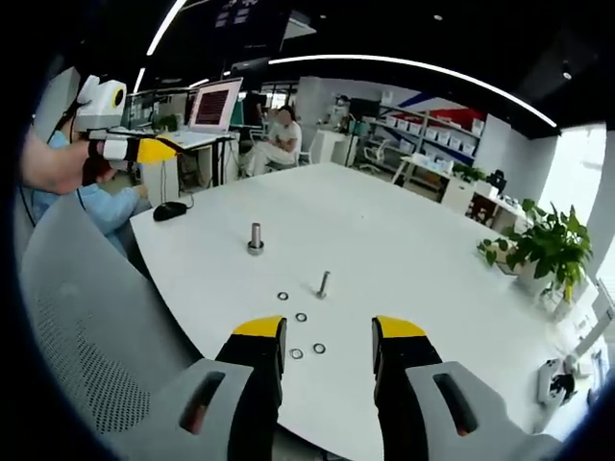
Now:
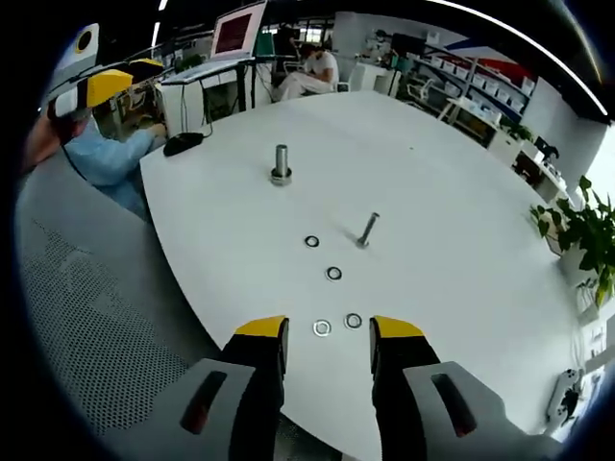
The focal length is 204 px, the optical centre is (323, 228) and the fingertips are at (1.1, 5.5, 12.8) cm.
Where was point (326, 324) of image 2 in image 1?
[298, 351]
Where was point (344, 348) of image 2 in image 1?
[315, 367]
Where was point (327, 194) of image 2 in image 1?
[292, 260]
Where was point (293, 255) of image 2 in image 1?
[267, 307]
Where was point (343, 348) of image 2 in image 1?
[315, 368]
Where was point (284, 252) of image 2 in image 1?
[262, 303]
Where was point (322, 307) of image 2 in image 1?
[295, 340]
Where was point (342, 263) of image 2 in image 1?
[307, 310]
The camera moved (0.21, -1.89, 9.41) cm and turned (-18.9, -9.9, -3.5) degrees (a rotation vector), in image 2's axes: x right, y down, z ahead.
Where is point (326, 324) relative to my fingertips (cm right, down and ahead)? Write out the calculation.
Same point in image 1: (298, 351)
Lens distortion: too large to triangulate
Estimated depth ≈ 20.0 cm
Right of the camera ≈ 0.3 cm
Down from the camera ≈ 10.2 cm
Offset = (right, down, depth) − fingertips = (0.3, 10.2, 20.0) − (1.1, 5.5, 12.8) = (-0.8, 4.7, 7.2) cm
Between the fingers? no
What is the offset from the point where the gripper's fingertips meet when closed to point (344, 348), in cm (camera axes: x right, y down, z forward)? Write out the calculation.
Same point in image 1: (315, 367)
Lens distortion: too large to triangulate
Estimated depth ≈ 18.5 cm
Right of the camera ≈ 2.2 cm
Down from the camera ≈ 12.5 cm
Offset = (right, down, depth) − fingertips = (2.2, 12.5, 18.5) − (1.1, 5.5, 12.8) = (1.1, 7.0, 5.7) cm
Between the fingers? no
